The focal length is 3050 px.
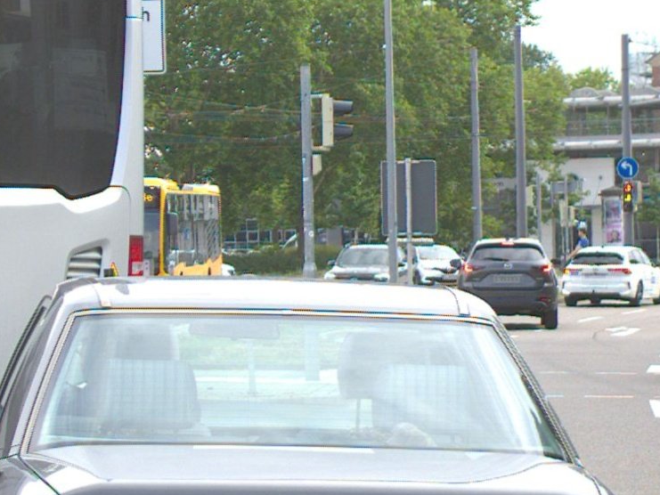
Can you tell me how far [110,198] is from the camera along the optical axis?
50.7ft

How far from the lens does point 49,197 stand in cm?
1500

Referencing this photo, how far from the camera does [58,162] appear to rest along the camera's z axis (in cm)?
1508

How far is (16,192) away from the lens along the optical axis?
1500cm

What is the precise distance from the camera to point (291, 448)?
23.8 ft

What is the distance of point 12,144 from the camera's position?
14814mm

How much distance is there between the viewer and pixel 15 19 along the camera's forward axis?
15.0 meters

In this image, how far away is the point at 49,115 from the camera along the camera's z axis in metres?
15.1

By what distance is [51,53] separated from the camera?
49.4 ft
